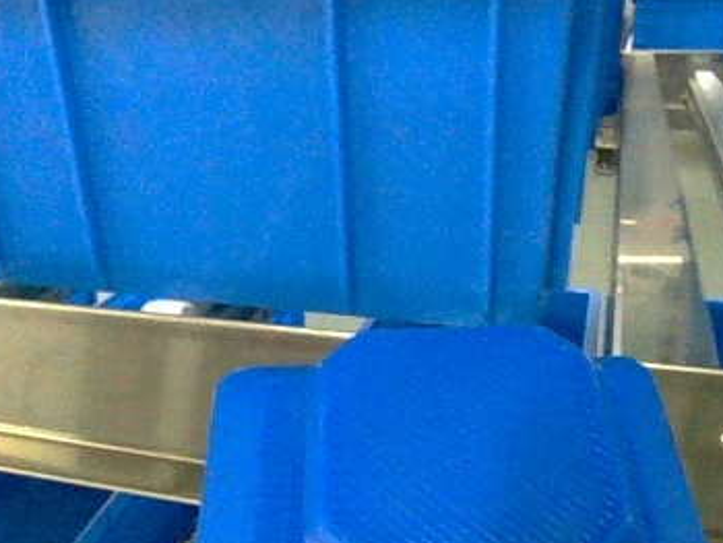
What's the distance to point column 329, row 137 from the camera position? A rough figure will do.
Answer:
Point column 329, row 137 sits about 37 cm away.
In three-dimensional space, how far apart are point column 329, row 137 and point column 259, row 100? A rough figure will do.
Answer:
Best guess: 3 cm.
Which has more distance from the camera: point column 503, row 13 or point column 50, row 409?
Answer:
The more distant is point column 50, row 409.
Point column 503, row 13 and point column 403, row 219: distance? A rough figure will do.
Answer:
About 9 cm.
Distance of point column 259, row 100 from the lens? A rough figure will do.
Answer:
It's roughly 38 cm from the lens.
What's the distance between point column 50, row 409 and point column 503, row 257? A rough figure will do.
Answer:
Approximately 23 cm.
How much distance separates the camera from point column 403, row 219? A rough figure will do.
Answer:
That's 38 cm.
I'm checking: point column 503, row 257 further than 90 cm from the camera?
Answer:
No.
